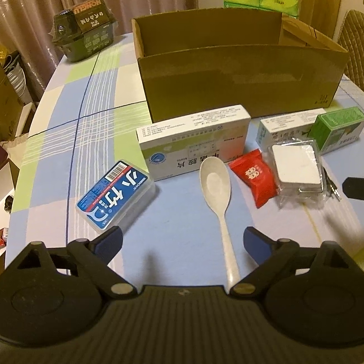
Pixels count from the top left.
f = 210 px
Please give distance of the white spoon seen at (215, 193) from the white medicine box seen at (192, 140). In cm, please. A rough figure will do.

Roughly 7cm.

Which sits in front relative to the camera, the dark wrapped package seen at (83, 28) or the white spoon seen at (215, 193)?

The white spoon.

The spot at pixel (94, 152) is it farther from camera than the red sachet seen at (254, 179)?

Yes.

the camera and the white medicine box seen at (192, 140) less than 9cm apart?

No.

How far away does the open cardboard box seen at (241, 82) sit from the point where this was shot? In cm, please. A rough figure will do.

Roughly 24cm.

